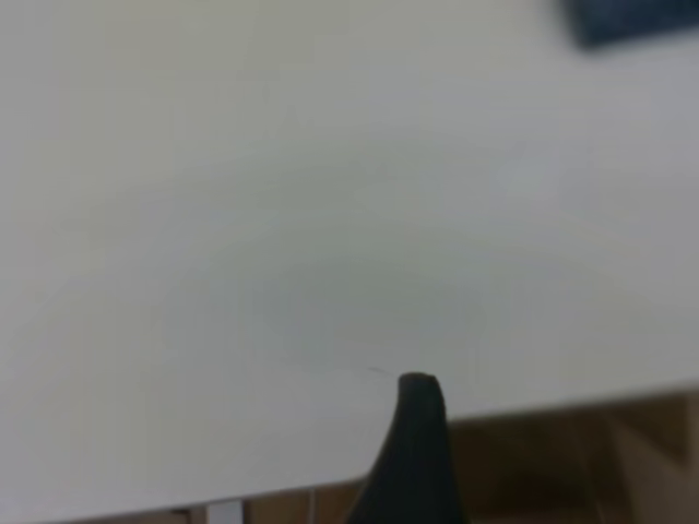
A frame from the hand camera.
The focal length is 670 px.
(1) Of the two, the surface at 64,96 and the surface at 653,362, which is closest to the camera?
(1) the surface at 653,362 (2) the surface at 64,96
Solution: (1) the surface at 653,362
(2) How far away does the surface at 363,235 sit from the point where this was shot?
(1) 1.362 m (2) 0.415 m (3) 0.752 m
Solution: (2) 0.415 m
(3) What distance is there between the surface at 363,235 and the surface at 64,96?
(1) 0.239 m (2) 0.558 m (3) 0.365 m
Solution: (1) 0.239 m
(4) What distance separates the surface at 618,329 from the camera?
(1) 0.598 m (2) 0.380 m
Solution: (2) 0.380 m
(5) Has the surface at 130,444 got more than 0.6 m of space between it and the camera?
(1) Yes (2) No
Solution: (2) No
